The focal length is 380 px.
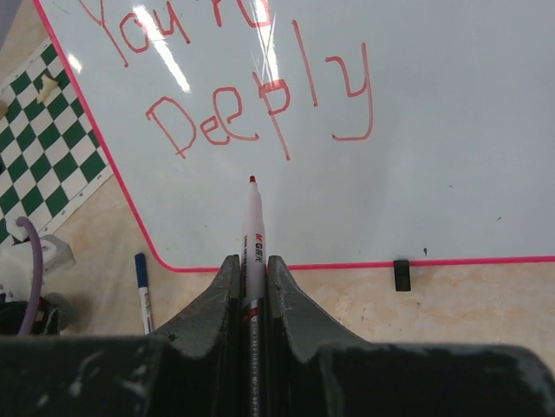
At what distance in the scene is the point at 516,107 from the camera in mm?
251

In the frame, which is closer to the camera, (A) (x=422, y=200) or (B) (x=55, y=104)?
(A) (x=422, y=200)

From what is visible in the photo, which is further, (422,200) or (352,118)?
(422,200)

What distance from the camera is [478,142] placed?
26.8cm

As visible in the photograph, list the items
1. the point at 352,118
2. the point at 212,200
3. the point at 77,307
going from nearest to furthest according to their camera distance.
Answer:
the point at 352,118
the point at 212,200
the point at 77,307

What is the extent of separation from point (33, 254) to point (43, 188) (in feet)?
0.89

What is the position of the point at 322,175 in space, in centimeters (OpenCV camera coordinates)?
(3.6, -2.7, 30.9)

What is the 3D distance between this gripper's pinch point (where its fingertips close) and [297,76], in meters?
0.17

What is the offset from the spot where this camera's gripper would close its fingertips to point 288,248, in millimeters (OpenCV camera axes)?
(18, 17, 210)

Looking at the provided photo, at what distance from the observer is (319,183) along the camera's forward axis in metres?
0.31

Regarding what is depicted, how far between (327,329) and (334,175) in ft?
0.79

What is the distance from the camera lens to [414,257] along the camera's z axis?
334mm

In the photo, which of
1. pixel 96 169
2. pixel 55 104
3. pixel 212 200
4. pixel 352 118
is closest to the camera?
pixel 352 118

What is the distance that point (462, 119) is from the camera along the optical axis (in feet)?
0.86

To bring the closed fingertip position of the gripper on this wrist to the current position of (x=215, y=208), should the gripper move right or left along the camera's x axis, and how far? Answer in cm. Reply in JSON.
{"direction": "left", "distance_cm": 5.1}

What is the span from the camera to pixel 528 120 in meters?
0.25

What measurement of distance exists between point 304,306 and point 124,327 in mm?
414

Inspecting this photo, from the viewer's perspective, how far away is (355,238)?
1.101 feet

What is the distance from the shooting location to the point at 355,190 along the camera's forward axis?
12.22 inches

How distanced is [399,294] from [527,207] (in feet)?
0.42

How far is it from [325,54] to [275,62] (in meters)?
0.04

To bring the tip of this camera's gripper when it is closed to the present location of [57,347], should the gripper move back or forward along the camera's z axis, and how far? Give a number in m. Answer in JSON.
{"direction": "back", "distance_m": 0.117}

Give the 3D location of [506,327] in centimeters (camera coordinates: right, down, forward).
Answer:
(19.3, 10.1, 31.8)

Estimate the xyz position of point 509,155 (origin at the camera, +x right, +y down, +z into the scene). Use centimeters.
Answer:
(16.5, -3.7, 26.9)

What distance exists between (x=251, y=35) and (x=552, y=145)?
0.728 ft

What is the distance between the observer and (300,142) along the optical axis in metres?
0.30

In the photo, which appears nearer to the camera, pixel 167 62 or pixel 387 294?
pixel 167 62
